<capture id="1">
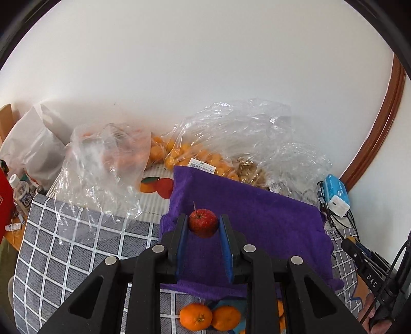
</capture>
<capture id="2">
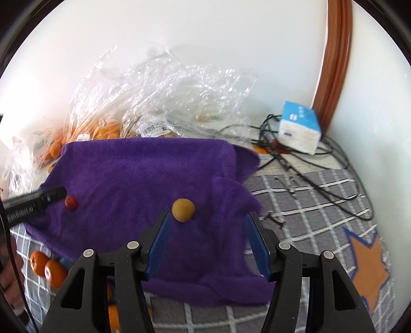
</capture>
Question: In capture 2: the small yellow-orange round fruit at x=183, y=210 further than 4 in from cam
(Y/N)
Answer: Y

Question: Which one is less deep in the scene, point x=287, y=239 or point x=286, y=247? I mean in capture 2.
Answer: Point x=286, y=247

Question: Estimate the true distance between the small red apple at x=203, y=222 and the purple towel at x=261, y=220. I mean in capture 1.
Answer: 8.8 in

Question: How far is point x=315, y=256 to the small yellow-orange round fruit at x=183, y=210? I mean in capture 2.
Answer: 5.5 in

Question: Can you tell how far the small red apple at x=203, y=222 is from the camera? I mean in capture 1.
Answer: 4.6 in

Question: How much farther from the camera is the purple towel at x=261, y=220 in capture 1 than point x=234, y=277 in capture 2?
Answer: 7.3 in

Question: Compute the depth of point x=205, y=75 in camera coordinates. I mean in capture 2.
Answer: 9.4 in

